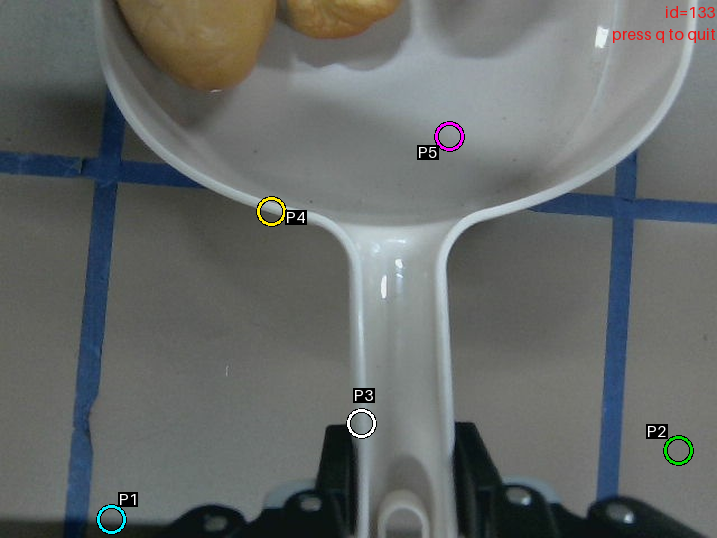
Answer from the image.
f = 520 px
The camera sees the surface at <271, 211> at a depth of eighteen centimetres.
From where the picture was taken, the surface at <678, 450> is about twenty-five centimetres away.
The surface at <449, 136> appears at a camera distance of twenty-three centimetres.
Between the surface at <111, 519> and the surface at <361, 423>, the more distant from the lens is the surface at <111, 519>.
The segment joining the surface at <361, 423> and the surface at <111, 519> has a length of fifteen centimetres.
